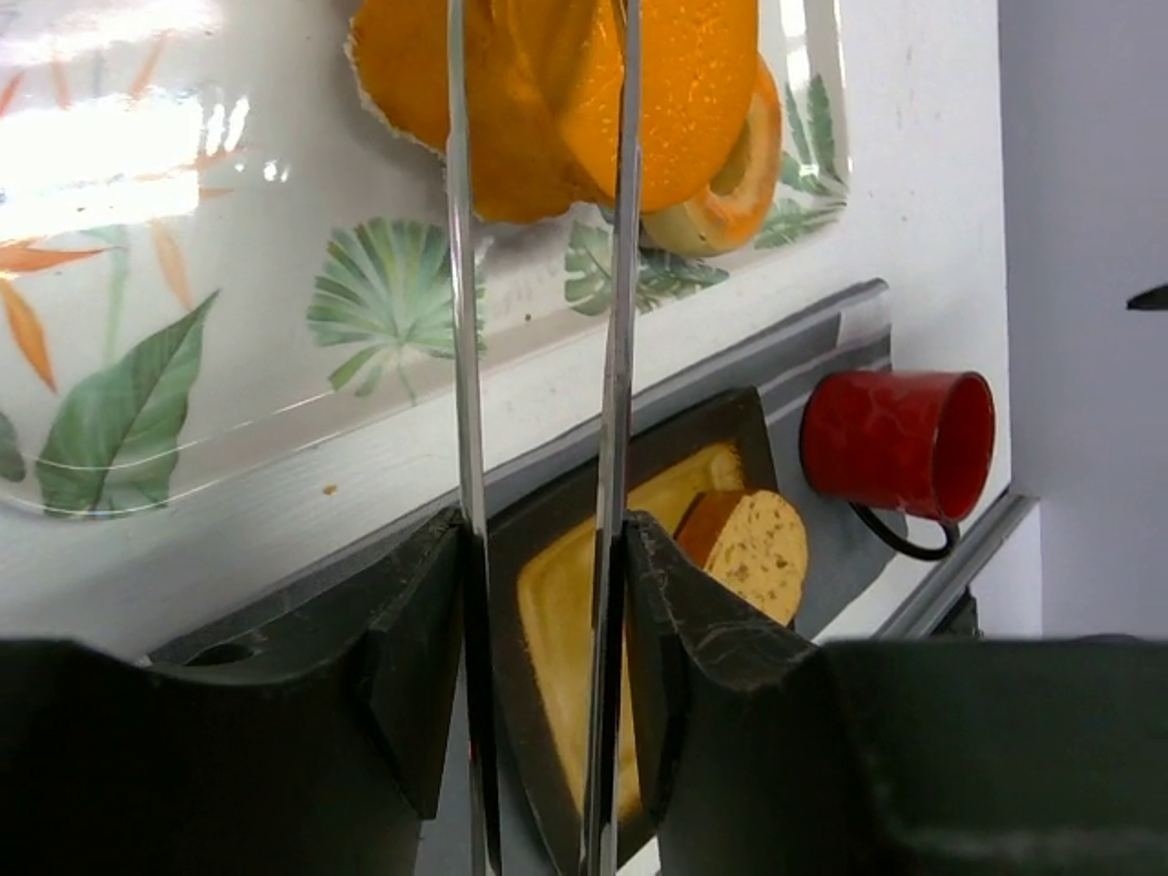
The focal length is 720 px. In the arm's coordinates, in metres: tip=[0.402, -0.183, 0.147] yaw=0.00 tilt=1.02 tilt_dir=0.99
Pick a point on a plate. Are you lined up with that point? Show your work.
Plate: at (225, 263)
Spot straight below the gripper: (303, 466)
Error right in the picture ~ -0.024 m
Error up in the picture ~ 0.065 m
Picture right, in the arm's axes = (cos(yaw), sin(yaw)) = (cos(0.00), sin(0.00)) = (1.000, 0.000)
Picture up, in the arm's axes = (-sin(yaw), cos(yaw)) = (0.000, 1.000)
Move = error right * picture right + error up * picture up = -0.024 * (1.000, 0.000) + 0.065 * (0.000, 1.000) = (-0.024, 0.065) m
Goal = tip + move = (0.402, -0.183) + (-0.024, 0.065) = (0.378, -0.118) m
Distance to move = sqrt((-0.024)**2 + 0.065**2) = 0.069 m
Lined up (within 0.02 m)? 0.069 >= 0.02, so no
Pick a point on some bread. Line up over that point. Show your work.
Bread: at (743, 537)
Spot straight below the gripper: (303, 466)
Error right in the picture ~ 0.208 m
Error up in the picture ~ -0.050 m
Picture right, in the arm's axes = (cos(yaw), sin(yaw)) = (cos(0.00), sin(0.00)) = (1.000, 0.000)
Picture up, in the arm's axes = (-sin(yaw), cos(yaw)) = (0.000, 1.000)
Move = error right * picture right + error up * picture up = 0.208 * (1.000, 0.000) + (-0.050) * (0.000, 1.000) = (0.208, -0.050) m
Goal = tip + move = (0.402, -0.183) + (0.208, -0.050) = (0.610, -0.233) m
Distance to move = sqrt(0.208**2 + (-0.050)**2) = 0.214 m
Lined up before moving (within 0.02 m)? 0.214 >= 0.02, so no
